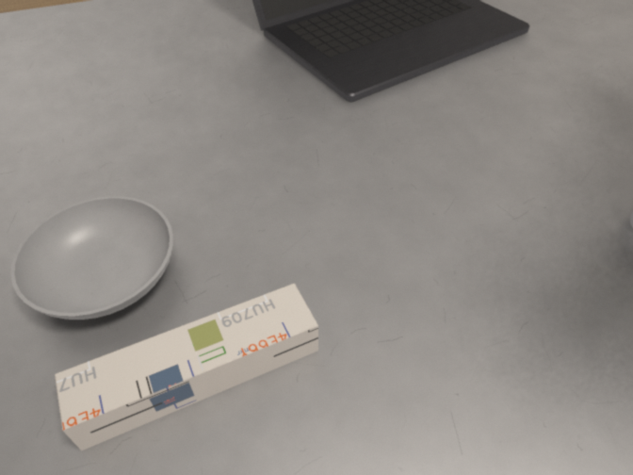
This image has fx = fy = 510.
> How far apart, point to point, are the bowl seen at (92, 257) and the box seen at (184, 366)?
17.4 centimeters
> Between the bowl seen at (92, 257) and the laptop seen at (381, 38), which is further from where the shot was taken?
The laptop
> Relative to the camera, is the box seen at (184, 366) farther off than the spot at (214, 299)? (Y/N)
N
> Camera distance of the spot at (269, 23)?
75.5 centimeters
> Does the spot at (19, 227) sit beyond the 30 centimeters mark from the camera? (Y/N)
Y
> In this picture, how far from the camera is the spot at (505, 210)?
51.3 centimeters
> Under 20 centimeters from the camera, the spot at (370, 474)? (Y/N)
N
> Please verify whether the lens is less than 40 centimeters from the spot at (346, 95). (Y/N)
N
